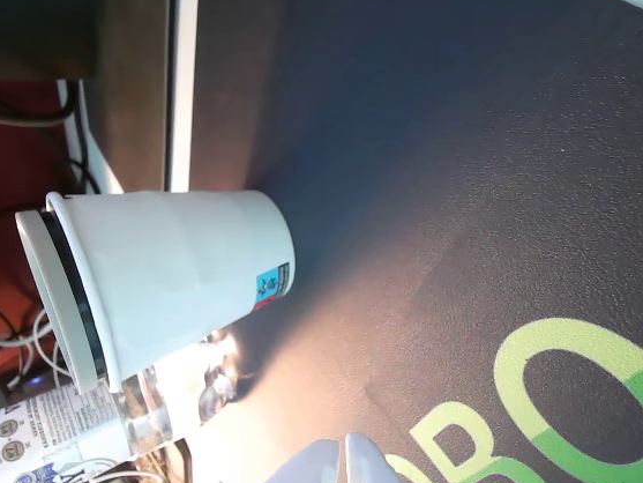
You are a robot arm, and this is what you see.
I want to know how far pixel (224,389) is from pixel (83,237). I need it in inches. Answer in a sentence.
Taking depth into account, pixel (224,389) and pixel (83,237) are 6.3 in apart.

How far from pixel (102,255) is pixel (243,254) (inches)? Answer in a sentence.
The distance from pixel (243,254) to pixel (102,255) is 1.8 in.

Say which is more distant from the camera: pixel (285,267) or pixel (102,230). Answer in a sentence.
In terms of distance to the camera, between pixel (285,267) and pixel (102,230) the larger belongs to pixel (285,267).

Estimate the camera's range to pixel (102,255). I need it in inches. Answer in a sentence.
In this image, the depth of pixel (102,255) is roughly 4.1 in.

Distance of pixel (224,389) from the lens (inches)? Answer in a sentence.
Measured from the camera, pixel (224,389) is 9.2 in away.

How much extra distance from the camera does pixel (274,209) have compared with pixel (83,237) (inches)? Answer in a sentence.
The depth of pixel (274,209) exceeds that of pixel (83,237) by 2.1 in.

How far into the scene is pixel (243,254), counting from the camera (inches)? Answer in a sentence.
Seen from the camera, pixel (243,254) lies at a depth of 5.4 in.

